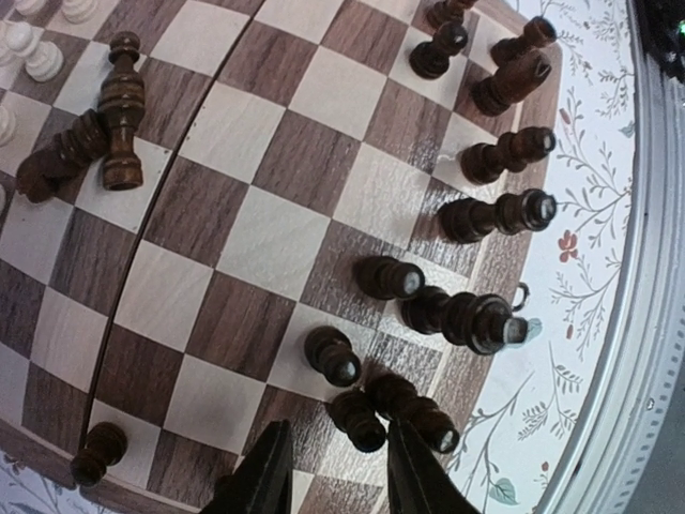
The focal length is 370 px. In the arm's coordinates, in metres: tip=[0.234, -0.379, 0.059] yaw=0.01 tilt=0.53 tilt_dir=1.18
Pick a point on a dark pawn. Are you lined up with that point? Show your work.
Dark pawn: at (329, 353)
Spot straight below the gripper: (322, 400)
Gap right in the picture: about -0.002 m
Gap up in the picture: about 0.023 m
Picture right, in the arm's axes = (cos(yaw), sin(yaw)) = (cos(0.01), sin(0.01)) = (1.000, 0.010)
Picture up, in the arm's axes = (-sin(yaw), cos(yaw)) = (-0.010, 1.000)
Move = gap right * picture right + gap up * picture up = -0.002 * (1.000, 0.010) + 0.023 * (-0.010, 1.000) = (-0.002, 0.023) m
Goal = tip + move = (0.234, -0.379) + (-0.002, 0.023) = (0.232, -0.356) m
Length of the move = sqrt((-0.002)^2 + 0.023^2) = 0.023 m
Lined up (within 0.02 m)? 0.023 >= 0.02, so no
